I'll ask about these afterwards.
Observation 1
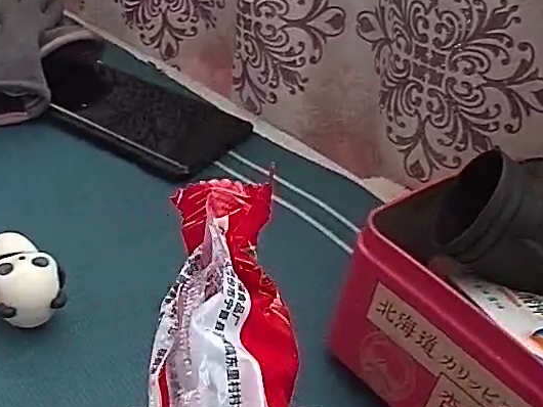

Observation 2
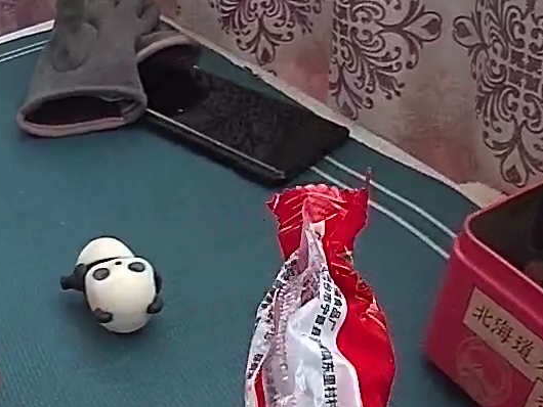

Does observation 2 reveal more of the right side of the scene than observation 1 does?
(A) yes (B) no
B
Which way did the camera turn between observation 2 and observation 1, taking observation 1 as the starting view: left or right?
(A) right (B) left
B
